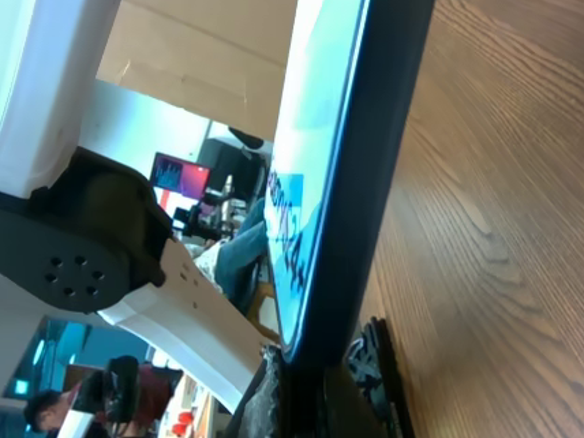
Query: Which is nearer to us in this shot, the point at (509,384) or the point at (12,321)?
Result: The point at (509,384).
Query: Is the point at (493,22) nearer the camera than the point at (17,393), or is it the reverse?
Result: The point at (493,22).
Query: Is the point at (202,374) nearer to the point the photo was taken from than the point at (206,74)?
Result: Yes.
